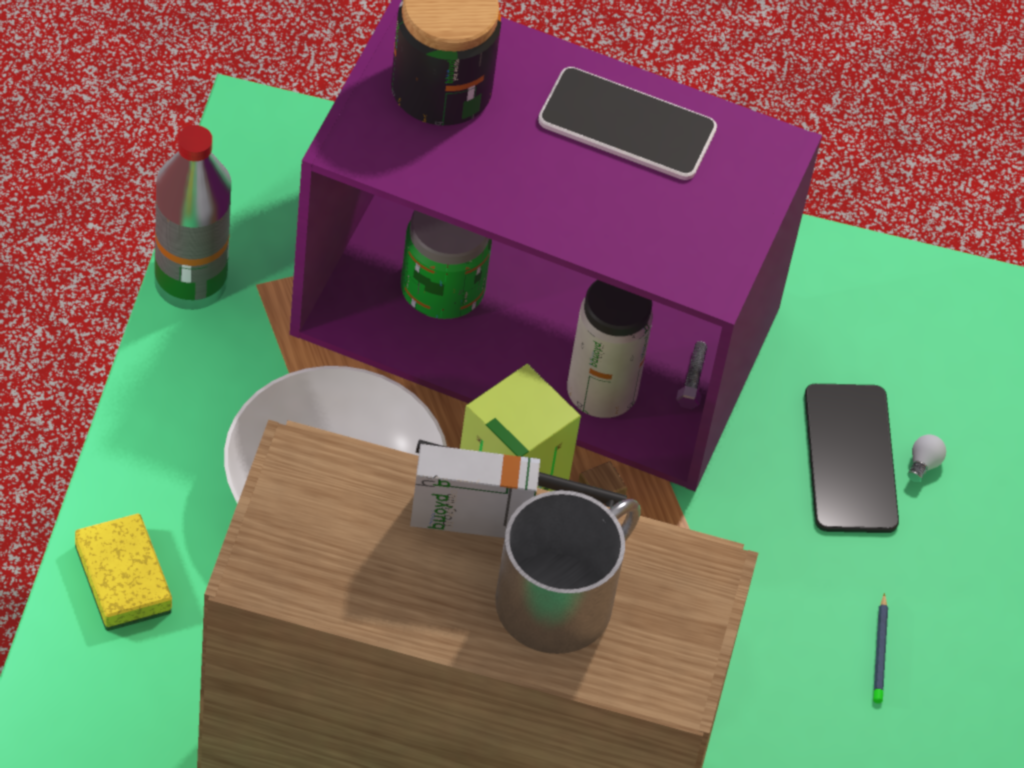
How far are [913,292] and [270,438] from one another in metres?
0.860

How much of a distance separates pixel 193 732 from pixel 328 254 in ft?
1.565

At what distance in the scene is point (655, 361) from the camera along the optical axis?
3566mm

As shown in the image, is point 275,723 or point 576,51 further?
point 576,51

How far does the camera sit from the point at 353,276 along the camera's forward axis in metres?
3.590

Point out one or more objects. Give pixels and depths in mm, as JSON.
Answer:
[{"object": "bottle", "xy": [192, 223], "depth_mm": 3459}, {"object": "box", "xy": [470, 489], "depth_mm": 2920}]

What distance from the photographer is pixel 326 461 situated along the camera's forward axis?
299.7 cm

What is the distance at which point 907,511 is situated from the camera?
3.512m

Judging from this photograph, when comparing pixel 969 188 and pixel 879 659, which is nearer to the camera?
pixel 879 659

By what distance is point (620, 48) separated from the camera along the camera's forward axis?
467.7 centimetres

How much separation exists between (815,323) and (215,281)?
0.551 m

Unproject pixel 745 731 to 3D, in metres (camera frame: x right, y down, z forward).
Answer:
(0.199, 0.297, 3.372)

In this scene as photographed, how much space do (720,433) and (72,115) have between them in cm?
128.8

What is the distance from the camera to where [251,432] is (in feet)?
11.348

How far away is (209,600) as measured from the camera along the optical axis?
2.920m

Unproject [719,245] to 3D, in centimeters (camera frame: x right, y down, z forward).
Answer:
(17.5, -11.7, 333.4)

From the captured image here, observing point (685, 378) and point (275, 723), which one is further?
point (685, 378)

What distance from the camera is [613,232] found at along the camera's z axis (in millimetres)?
3332
